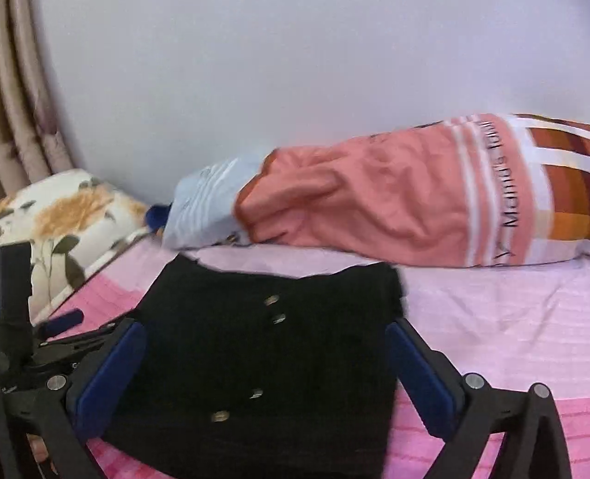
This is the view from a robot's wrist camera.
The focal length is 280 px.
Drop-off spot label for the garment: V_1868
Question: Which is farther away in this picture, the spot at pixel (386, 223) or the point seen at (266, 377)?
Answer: The spot at pixel (386, 223).

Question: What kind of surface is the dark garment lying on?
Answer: A bed with a pink and white cover

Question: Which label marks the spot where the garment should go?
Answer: The garment should go to the spot labeled V_1868.

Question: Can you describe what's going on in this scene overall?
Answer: A black piece of fabric with a few shiny button-like spots lies on a bed, with two dark gripper arms with blue pads on either side of it. Behind it, a rolled or bunched salmon-colored fabric with stripes and lettering rests against a pale wall. A floral pillow and part of a curtain are visible on the left.

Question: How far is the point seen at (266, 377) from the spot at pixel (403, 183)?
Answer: 23 cm.

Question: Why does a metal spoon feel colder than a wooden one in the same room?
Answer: Metal conducts heat away from your hand faster than wood does.

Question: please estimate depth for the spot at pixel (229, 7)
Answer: 34 cm.

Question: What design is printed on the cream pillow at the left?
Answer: Orange-brown flowers with green leaves

